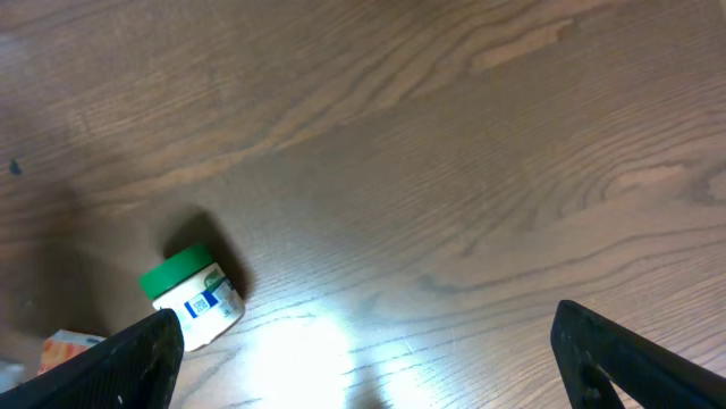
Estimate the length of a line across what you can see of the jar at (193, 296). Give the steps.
Real span ≈ 8.1 cm
Endpoints: (167, 260), (220, 333)
Span in the image = √((220 - 167)² + (333 - 260)²) = 90 px
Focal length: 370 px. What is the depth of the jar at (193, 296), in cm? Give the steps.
Depth = focal length · real span / span in the image = 370 · 8.1 / 90 = 33.3 cm
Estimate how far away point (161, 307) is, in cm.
31.7
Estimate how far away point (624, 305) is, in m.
0.412
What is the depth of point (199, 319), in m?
0.317
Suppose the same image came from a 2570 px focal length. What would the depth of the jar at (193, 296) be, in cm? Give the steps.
Depth = focal length · real span / span in the image = 2570 · 8.1 / 90 = 231.3 cm
